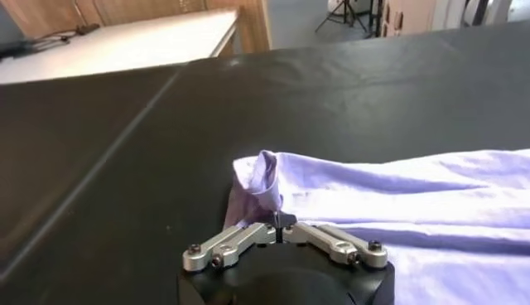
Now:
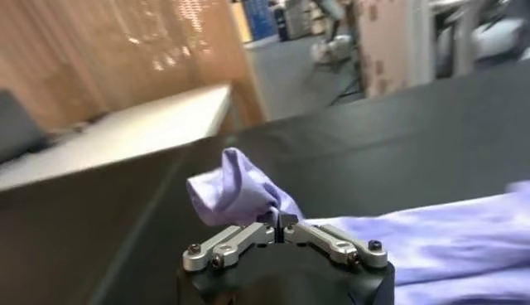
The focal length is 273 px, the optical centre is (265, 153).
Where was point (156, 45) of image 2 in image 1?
out of view
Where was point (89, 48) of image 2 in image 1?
out of view
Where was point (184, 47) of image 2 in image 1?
out of view
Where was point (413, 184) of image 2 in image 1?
[507, 87]
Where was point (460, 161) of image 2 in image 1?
out of view
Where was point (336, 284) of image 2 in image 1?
on the gripper
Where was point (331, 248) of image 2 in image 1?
on the gripper
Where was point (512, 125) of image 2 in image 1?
out of view
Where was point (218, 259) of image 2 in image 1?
on the gripper
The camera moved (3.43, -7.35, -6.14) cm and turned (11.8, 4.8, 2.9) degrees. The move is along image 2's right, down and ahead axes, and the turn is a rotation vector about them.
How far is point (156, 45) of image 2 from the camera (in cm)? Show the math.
Same point in image 1: out of view, so can't triangulate
Depth ≈ 132.0 cm
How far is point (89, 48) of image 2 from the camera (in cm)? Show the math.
Same point in image 1: out of view, so can't triangulate
Depth ≈ 129.4 cm
